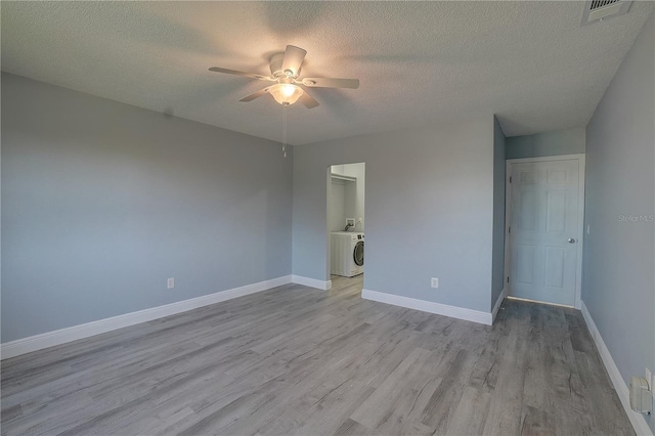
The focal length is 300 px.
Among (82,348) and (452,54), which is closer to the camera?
(452,54)

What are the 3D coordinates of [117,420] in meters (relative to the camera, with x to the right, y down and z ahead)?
(-1.29, 1.24, 1.85)

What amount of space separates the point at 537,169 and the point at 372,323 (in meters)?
3.23

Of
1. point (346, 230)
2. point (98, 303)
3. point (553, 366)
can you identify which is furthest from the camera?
point (346, 230)

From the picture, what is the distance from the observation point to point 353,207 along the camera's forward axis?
6.86m

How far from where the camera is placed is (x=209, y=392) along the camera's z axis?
213 cm

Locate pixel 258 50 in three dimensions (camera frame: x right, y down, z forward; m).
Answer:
(-0.48, -1.15, 2.07)

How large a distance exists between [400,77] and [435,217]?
190 cm

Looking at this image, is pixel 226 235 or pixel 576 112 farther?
pixel 226 235

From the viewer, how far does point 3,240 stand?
250 centimetres

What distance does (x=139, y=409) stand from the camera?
194 cm

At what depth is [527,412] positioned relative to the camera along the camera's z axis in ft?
6.37

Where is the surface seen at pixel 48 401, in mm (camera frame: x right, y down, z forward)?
(-1873, 1234, 2014)

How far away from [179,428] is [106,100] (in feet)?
10.1

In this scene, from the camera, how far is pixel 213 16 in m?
1.73

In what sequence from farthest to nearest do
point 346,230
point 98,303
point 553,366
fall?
point 346,230, point 98,303, point 553,366

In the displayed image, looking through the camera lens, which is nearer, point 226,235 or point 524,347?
point 524,347

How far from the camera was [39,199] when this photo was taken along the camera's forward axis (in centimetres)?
268

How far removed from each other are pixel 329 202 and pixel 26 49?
363cm

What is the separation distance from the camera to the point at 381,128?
158 inches

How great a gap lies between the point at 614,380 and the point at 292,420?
2346mm

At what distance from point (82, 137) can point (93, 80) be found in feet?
2.03

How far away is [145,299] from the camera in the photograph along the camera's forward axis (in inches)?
134
